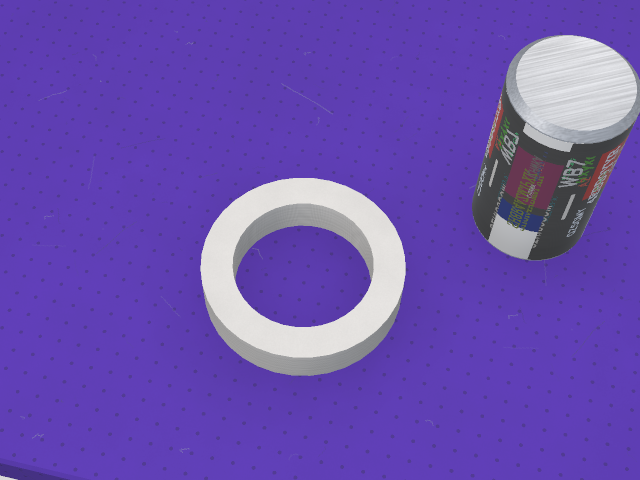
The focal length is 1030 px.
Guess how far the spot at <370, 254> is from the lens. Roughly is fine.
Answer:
22 inches
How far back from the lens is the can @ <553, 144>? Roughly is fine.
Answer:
19 inches
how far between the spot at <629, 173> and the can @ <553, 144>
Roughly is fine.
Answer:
6 inches
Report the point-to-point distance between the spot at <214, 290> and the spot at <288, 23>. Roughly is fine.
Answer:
8 inches
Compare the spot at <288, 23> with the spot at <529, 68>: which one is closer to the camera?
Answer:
the spot at <529, 68>
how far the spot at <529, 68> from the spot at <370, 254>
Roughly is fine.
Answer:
5 inches
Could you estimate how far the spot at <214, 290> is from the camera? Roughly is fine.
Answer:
22 inches
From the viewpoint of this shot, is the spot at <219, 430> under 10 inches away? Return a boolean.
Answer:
false
